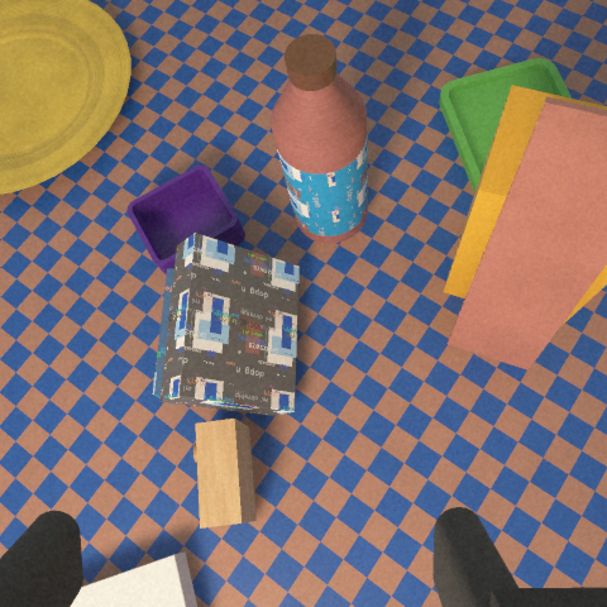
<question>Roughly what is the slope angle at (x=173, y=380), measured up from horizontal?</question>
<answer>approximately 46°</answer>
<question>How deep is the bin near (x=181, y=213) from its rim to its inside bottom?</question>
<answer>approximately 2.8 cm</answer>
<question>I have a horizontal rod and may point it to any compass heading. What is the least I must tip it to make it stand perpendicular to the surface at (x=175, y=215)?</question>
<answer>approximately 90°</answer>
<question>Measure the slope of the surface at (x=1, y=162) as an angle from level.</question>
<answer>approximately 17°</answer>
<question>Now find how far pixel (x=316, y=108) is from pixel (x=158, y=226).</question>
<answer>approximately 22.1 cm</answer>
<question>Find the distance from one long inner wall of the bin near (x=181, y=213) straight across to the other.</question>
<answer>approximately 6.1 cm</answer>
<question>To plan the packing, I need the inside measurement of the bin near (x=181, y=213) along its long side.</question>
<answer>approximately 7.0 cm</answer>
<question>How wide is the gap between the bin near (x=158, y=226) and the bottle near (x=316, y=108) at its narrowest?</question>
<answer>approximately 4.6 cm</answer>
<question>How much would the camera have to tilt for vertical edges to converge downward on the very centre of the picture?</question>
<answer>approximately 20°</answer>
